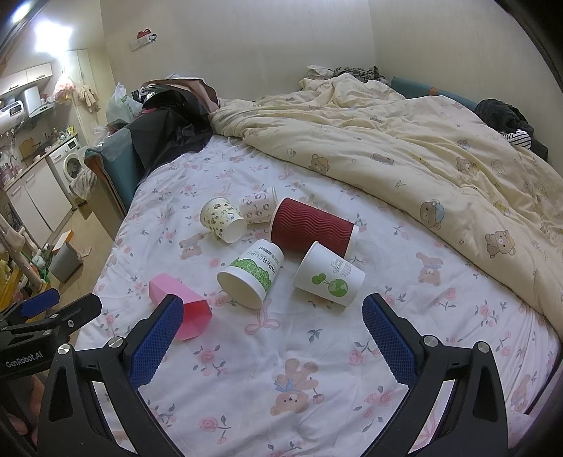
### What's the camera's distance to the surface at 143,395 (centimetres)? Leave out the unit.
17.7

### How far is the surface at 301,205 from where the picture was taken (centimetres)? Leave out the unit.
34.1

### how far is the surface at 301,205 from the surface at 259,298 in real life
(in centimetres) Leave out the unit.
15.8

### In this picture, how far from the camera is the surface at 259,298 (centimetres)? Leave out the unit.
25.9

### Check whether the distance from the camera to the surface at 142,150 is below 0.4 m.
No.

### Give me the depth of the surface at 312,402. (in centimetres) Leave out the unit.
18.0

